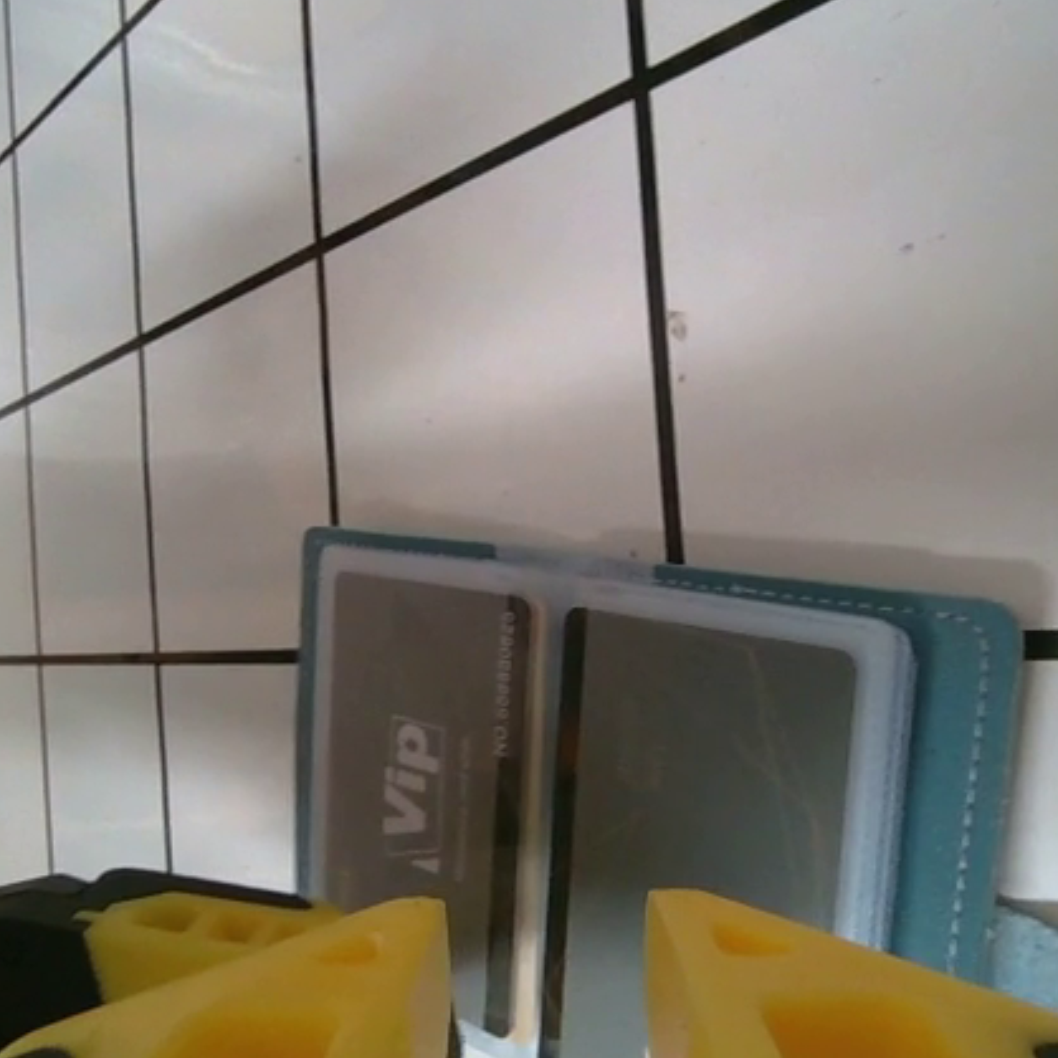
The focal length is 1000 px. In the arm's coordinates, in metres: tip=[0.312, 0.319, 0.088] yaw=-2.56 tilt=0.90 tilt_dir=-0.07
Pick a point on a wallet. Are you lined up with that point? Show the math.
Wallet: at (958, 770)
Where the gripper would land if lowered straight down: (873, 830)
Gap right in the picture ≈ 0.010 m
Gap up in the picture ≈ 0.008 m
Picture right, in the arm's axes = (cos(yaw), sin(yaw)) = (cos(-2.56), sin(-2.56)) = (-0.836, -0.549)
Picture up, in the arm's axes = (-sin(yaw), cos(yaw)) = (0.549, -0.836)
Move = gap right × picture right + gap up × picture up = 0.010 × (-0.836, -0.549) + 0.008 × (0.549, -0.836) = (-0.004, -0.012) m
New position = tip + move = (0.312, 0.319) + (-0.004, -0.012) = (0.308, 0.307) m
Length of the move = √((-0.004)² + (-0.012)²) = 0.013 m
Lined up (within 0.02 m)? 0.013 < 0.02, so yes
